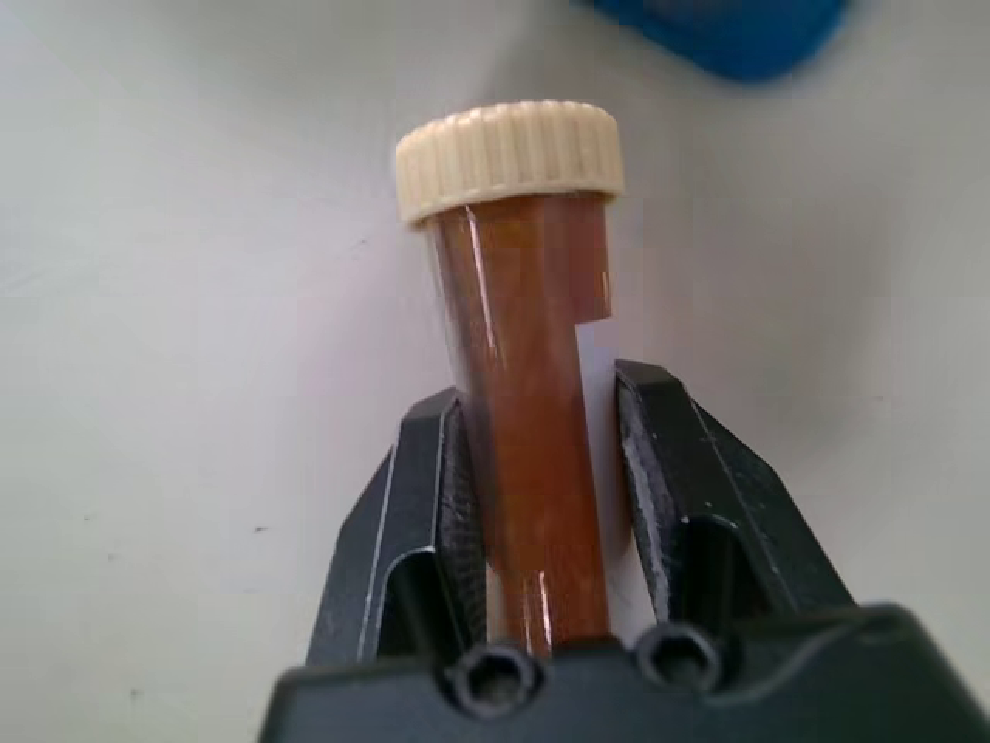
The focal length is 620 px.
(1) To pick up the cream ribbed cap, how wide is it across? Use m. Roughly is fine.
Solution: 0.01 meters
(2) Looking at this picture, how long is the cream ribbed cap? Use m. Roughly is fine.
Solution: 0.03 meters
